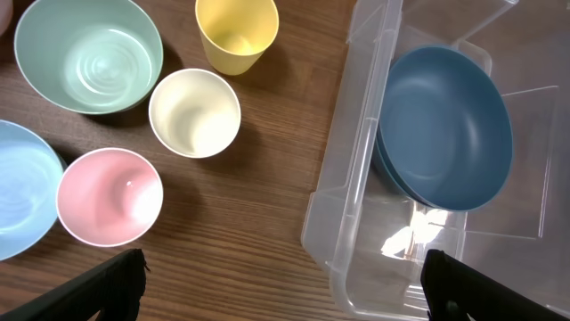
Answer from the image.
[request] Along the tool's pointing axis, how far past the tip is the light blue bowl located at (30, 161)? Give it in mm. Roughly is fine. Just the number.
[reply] 182
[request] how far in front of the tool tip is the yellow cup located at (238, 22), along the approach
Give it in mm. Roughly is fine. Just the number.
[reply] 291
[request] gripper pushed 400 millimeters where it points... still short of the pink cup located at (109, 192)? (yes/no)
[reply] No.
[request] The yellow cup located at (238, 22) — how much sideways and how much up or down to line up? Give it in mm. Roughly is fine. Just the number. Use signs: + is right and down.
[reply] (-54, -70)
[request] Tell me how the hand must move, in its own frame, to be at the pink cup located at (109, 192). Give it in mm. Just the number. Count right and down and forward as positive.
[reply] (-180, 85, 178)
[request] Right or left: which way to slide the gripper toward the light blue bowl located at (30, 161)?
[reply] left
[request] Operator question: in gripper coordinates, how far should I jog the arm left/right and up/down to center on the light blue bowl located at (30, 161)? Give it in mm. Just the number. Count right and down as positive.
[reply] (-253, 53)
